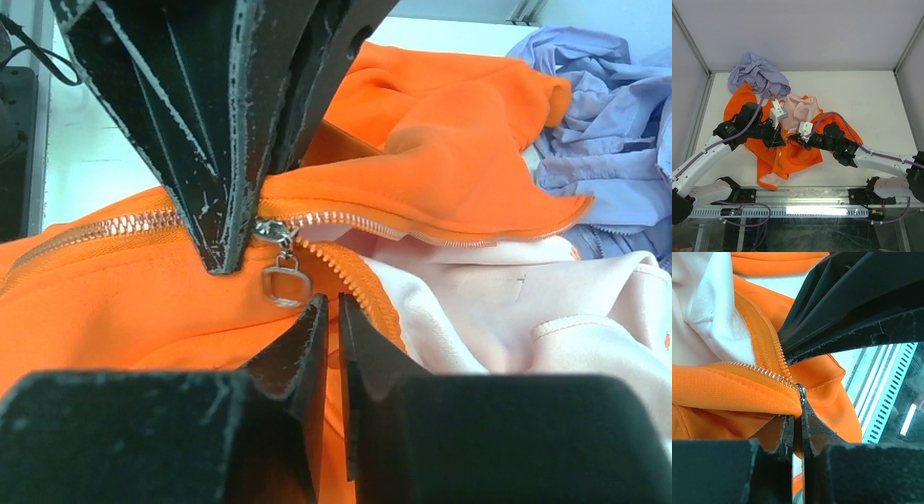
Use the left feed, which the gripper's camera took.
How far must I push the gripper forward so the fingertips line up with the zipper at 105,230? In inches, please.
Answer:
0.4 inches
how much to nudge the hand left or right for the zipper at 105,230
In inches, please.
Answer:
left by 3.0 inches
